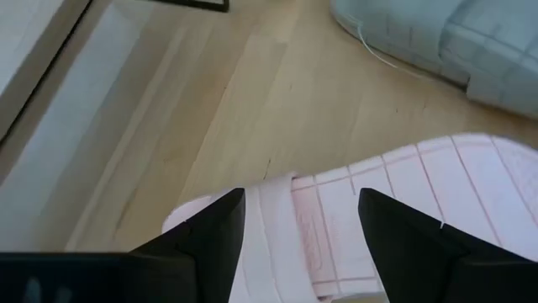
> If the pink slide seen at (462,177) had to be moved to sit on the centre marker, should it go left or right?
left
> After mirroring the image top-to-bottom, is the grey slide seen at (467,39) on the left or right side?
right
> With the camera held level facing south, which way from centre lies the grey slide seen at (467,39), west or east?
west
